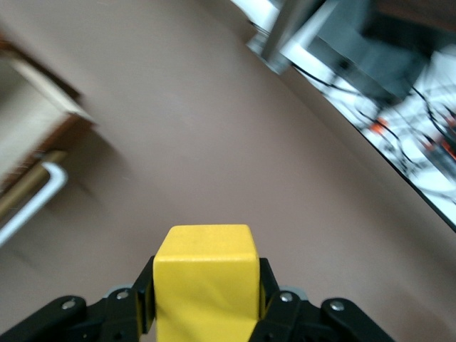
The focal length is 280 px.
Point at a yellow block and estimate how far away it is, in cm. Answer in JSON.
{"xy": [206, 265], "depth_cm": 12.7}
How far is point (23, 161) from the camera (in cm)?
35.1
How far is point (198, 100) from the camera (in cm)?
56.5
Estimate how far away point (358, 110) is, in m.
0.536
